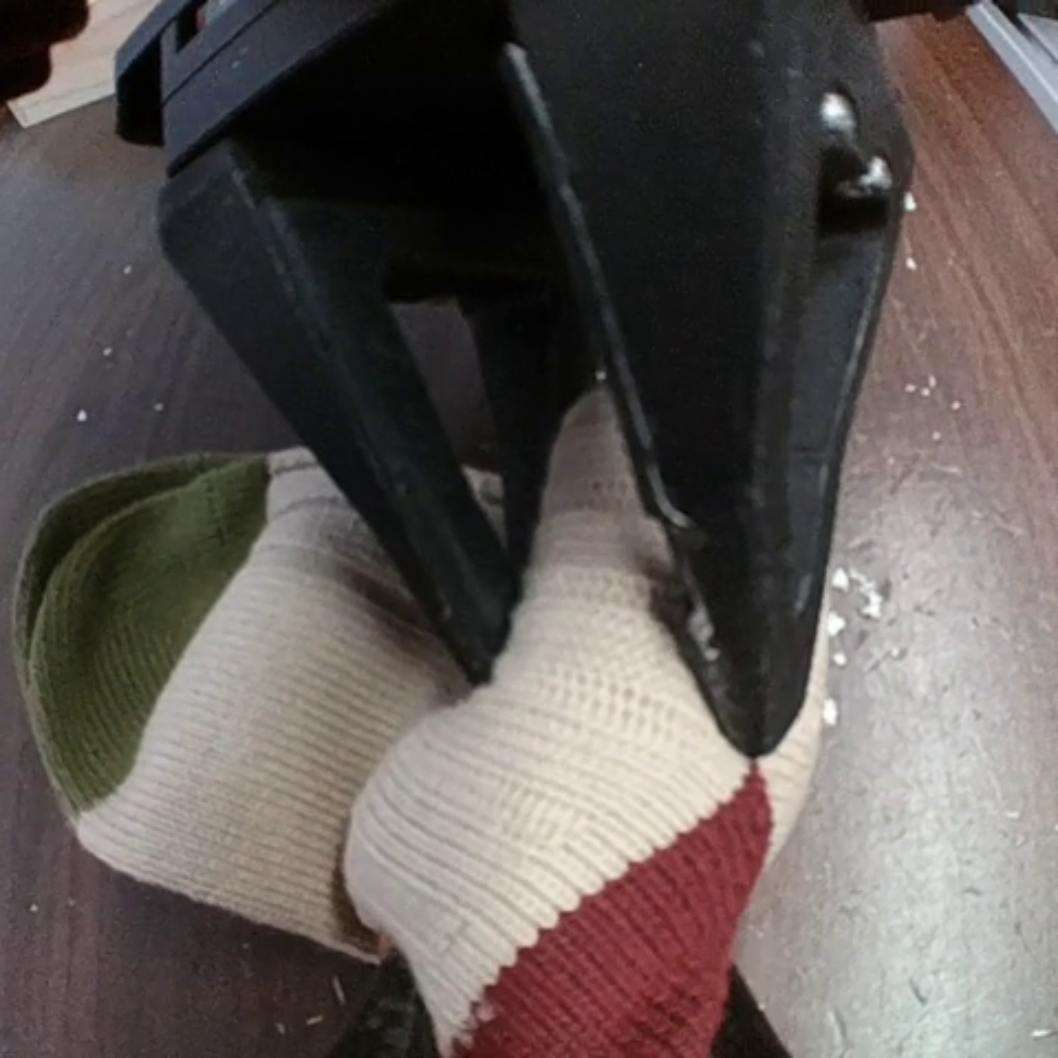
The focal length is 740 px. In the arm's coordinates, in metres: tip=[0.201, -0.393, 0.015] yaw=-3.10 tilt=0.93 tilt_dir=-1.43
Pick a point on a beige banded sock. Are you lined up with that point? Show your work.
Beige banded sock: at (574, 827)
Going straight down, the gripper lands at: (556, 928)
Error right in the image ≈ 0.007 m
Error up in the image ≈ 0.011 m
Image right, in the arm's axes = (cos(yaw), sin(yaw)) = (cos(-3.10), sin(-3.10)) = (-0.999, -0.042)
Image up, in the arm's axes = (-sin(yaw), cos(yaw)) = (0.042, -0.999)
Move = error right × image right + error up × image up = 0.007 × (-0.999, -0.042) + 0.011 × (0.042, -0.999) = (-0.007, -0.011) m
Goal = tip + move = (0.201, -0.393) + (-0.007, -0.011) = (0.194, -0.404) m
Distance to move = √((-0.007)² + (-0.011)²) = 0.013 m
Lined up (within 0.02 m)? 0.013 < 0.02, so yes
